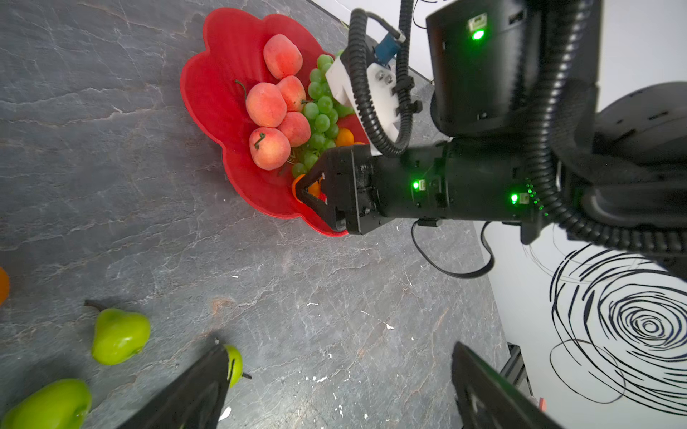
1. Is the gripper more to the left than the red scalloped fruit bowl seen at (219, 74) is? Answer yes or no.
No
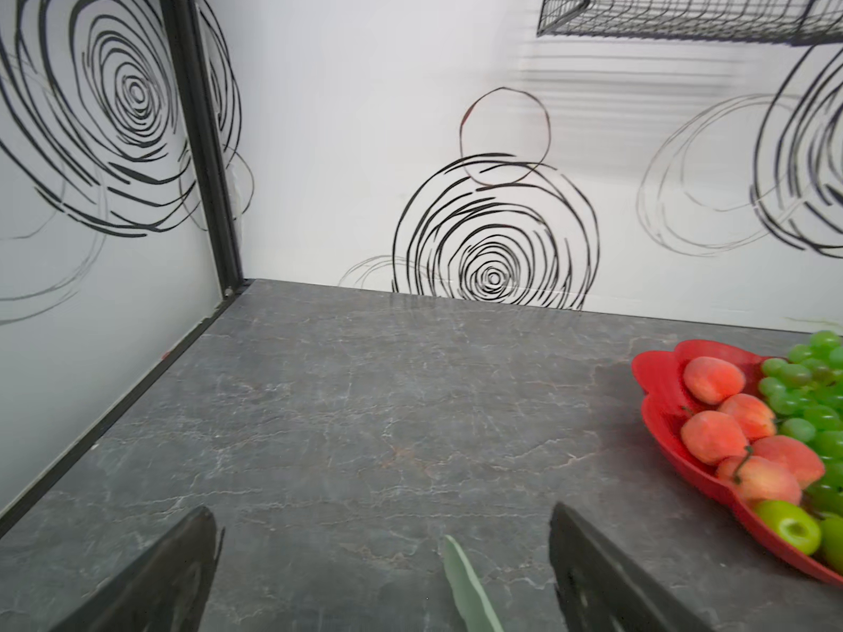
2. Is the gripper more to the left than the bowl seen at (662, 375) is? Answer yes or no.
Yes
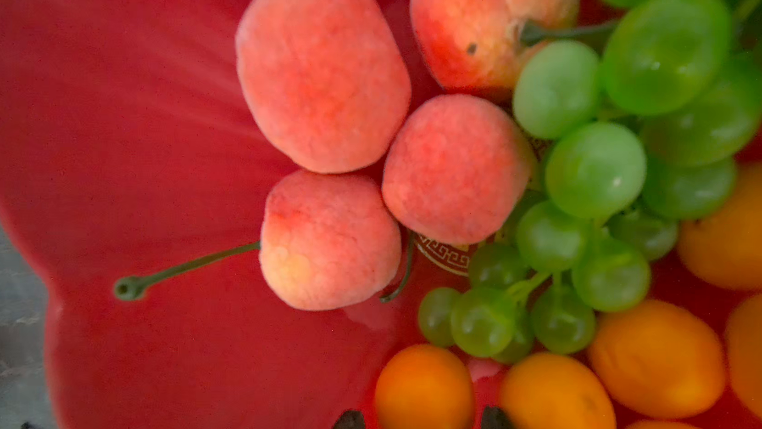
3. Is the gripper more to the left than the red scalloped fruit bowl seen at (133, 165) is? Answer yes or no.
No
